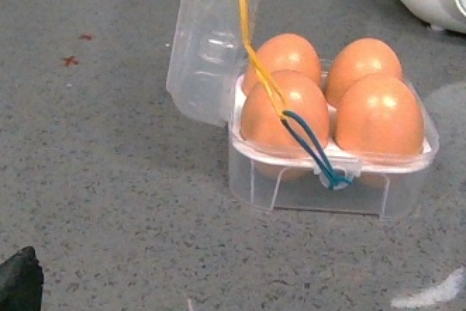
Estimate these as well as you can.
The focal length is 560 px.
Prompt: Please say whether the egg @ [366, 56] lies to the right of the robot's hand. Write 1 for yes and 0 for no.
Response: 1

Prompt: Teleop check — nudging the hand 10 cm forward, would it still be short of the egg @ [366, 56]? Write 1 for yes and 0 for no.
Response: 1

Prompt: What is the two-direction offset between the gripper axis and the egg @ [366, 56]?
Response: right 6.8 cm; down 3.5 cm

